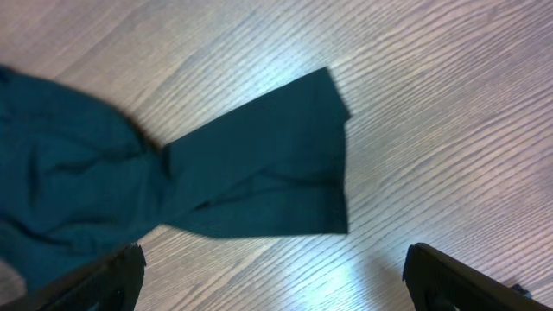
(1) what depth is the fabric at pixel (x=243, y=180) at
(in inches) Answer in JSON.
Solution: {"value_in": 15.5}
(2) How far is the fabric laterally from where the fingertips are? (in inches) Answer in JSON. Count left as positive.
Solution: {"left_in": 1.8}
